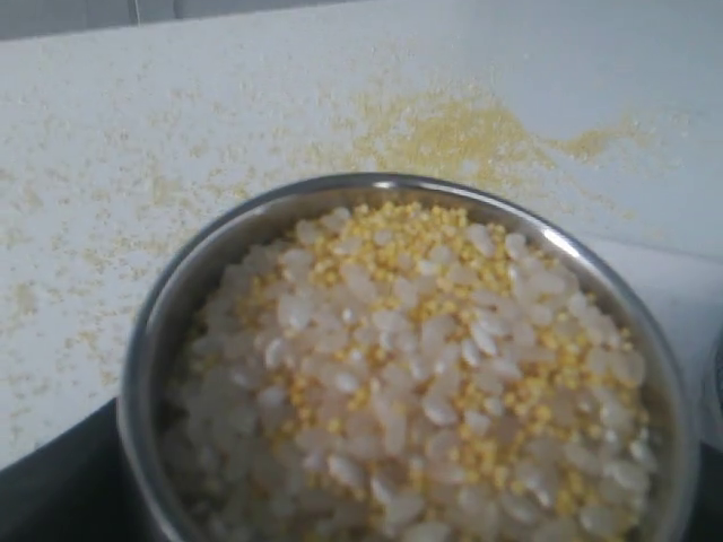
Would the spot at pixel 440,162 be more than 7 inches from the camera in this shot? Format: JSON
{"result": true}
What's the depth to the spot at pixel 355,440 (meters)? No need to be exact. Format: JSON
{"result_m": 0.08}
